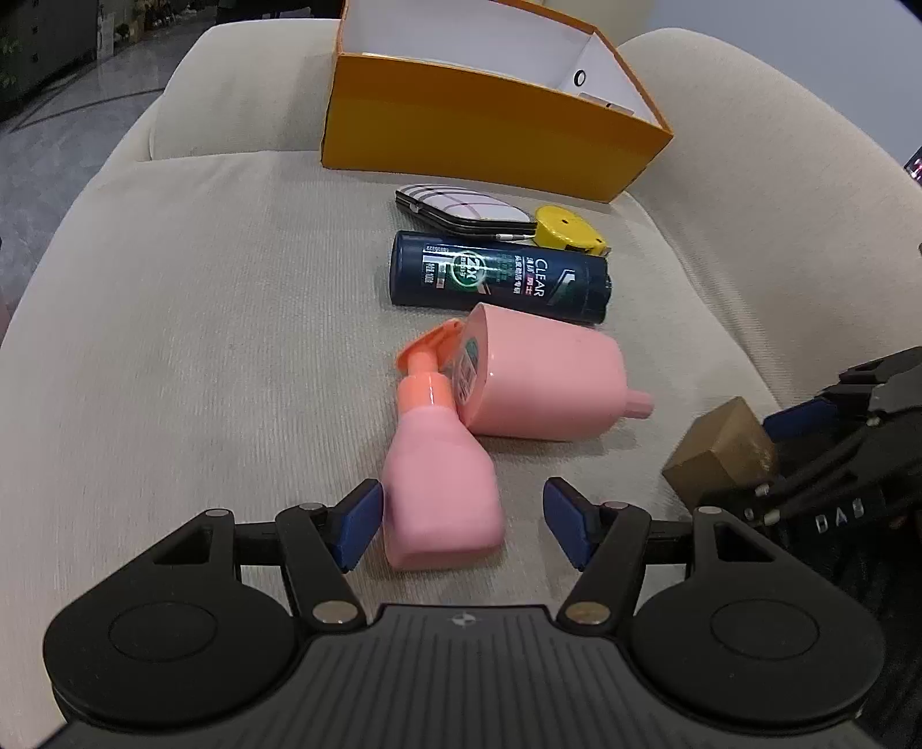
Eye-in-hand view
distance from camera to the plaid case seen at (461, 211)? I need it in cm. The camera is 22.4cm from the plaid case seen at (461, 211).
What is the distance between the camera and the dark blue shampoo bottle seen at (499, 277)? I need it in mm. Roughly 238mm.
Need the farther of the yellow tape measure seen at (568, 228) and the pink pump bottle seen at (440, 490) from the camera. Probably the yellow tape measure.
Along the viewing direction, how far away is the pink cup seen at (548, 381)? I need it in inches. 7.2in or so.
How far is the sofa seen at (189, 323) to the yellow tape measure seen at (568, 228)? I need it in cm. 26.3cm or so.
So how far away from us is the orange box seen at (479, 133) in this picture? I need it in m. Estimated at 0.295m.
